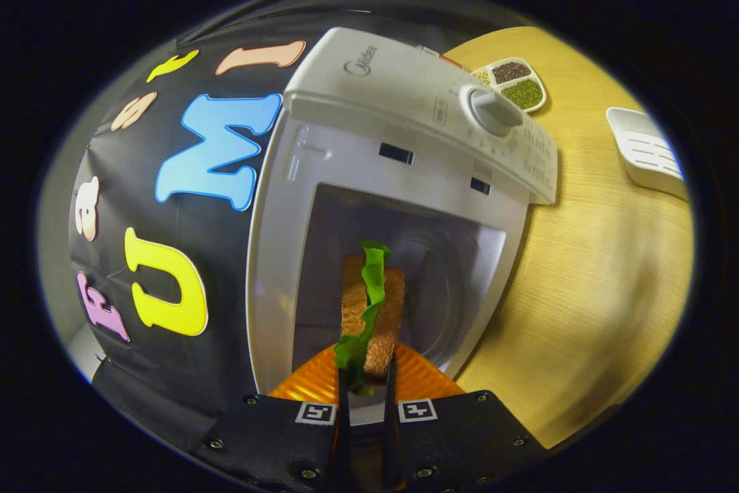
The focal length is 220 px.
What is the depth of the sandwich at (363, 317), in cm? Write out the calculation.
True size ≈ 3.2 cm
Opposite edges: (342, 316), (400, 321)
Apparent size = sqrt((400 - 342)^2 + (321 - 316)^2) = 58 px
Depth = focal length * true size / apparent size = 220 * 3.2 / 58 = 12.1 cm
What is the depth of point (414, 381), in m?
0.084
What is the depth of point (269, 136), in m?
0.413
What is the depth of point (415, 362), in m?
0.102
